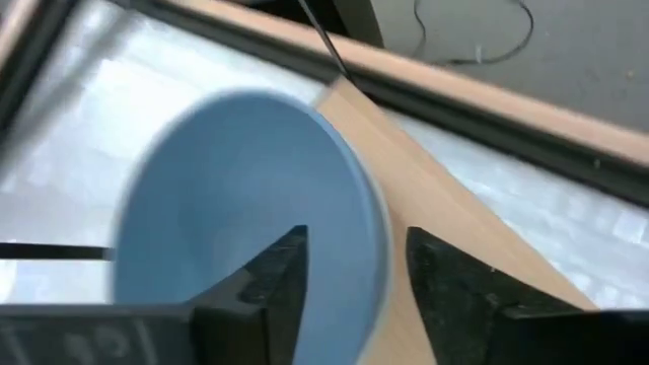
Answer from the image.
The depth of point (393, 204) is 22.2 cm.
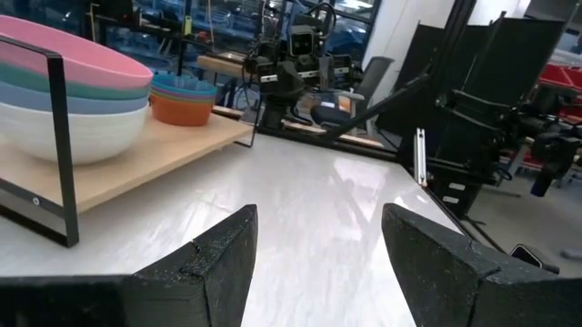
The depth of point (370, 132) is 95.6 cm.
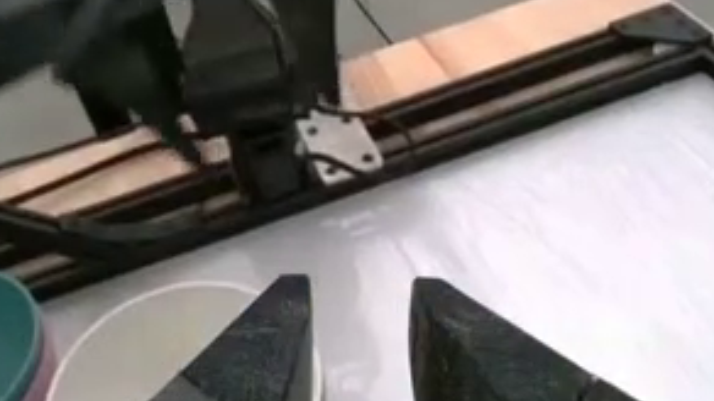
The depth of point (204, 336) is 50.0 cm.
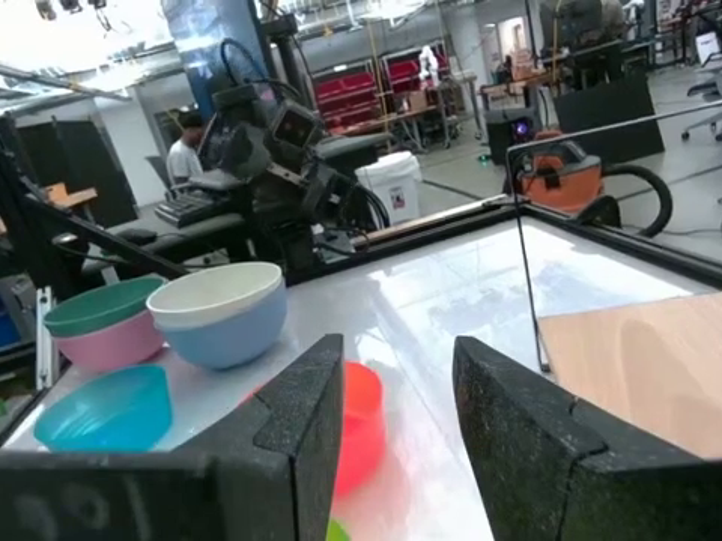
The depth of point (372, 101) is 430.1 cm.
